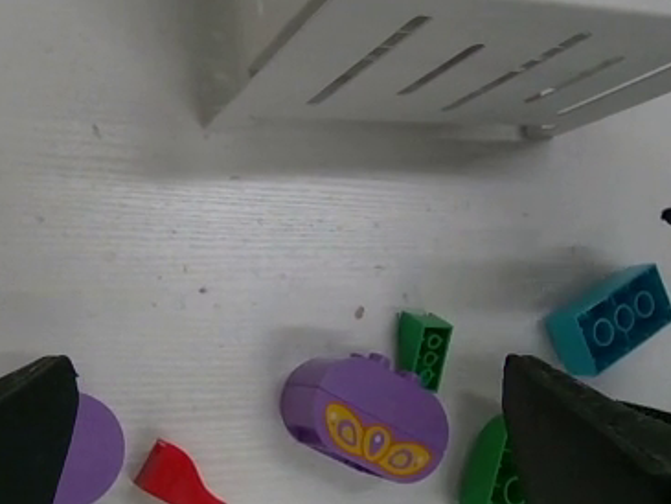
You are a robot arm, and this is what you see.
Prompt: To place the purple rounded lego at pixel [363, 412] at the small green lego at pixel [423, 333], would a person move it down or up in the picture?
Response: Up.

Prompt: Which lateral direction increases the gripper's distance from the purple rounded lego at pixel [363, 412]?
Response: Left.

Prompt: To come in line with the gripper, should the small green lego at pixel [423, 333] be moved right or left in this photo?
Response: Left.

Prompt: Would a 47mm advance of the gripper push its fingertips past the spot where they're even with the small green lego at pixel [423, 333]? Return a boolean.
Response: False

